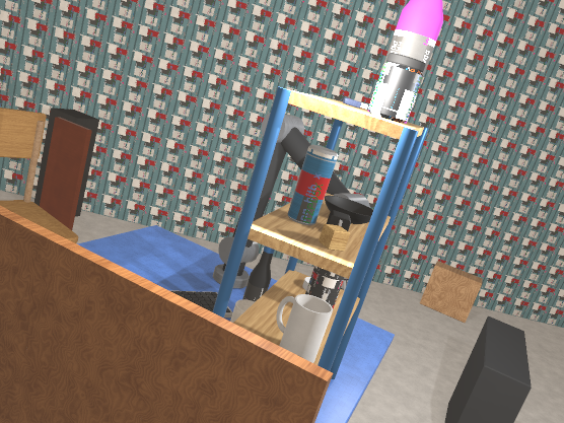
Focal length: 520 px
Tell me the distance from the viewpoint to the mug near [304, 325].
About 855 millimeters.
Would the cube near [334, 237] be more than 2000 millimeters from the camera in this shot?
No.
what's the gap in depth from the jar near [397, 87] to the spot at [330, 322]
About 242 millimeters.
Let me know whether the can near [311, 185] is farther from the camera than 580 millimeters.
Yes.
Quick one: depth of the spot at [346, 340]?
About 1279 millimeters.
